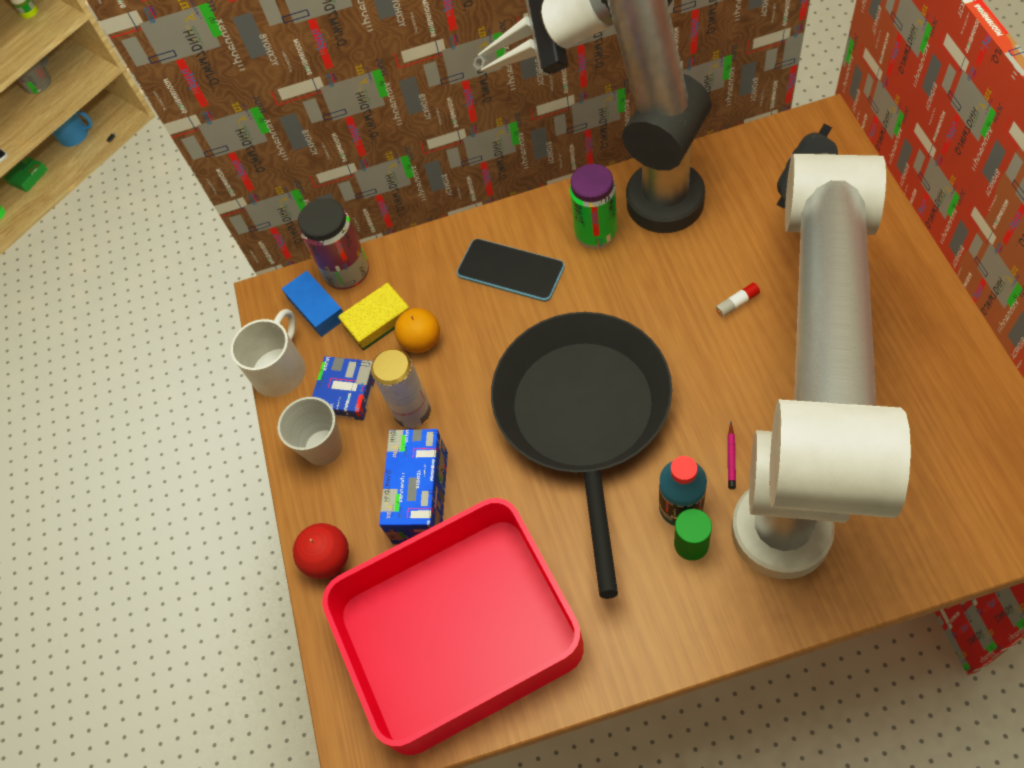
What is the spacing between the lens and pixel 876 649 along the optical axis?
179.8cm

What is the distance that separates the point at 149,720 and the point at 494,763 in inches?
26.96

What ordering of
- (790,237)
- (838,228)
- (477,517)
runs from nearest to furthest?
(838,228) < (477,517) < (790,237)

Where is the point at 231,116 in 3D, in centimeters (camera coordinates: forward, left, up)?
(144.7, 41.5, 39.6)

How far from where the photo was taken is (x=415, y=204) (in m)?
1.72

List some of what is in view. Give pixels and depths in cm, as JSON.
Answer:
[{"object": "block", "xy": [313, 303], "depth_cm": 143.2}, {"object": "cylinder", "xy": [692, 534], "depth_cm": 115.7}]

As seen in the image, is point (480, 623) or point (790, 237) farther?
point (790, 237)

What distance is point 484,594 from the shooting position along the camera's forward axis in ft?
4.00

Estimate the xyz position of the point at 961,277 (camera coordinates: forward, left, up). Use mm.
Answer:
(1344, -618, 146)

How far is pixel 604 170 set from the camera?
1.36 metres

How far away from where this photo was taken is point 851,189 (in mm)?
1087

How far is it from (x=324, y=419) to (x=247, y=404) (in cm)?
94.8

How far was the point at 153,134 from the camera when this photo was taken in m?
2.66

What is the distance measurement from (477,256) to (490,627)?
21.87 inches

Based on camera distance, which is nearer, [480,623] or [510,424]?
[480,623]

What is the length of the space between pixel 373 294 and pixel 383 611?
463 millimetres

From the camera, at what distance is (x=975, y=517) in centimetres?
119.2

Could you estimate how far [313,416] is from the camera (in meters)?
1.33
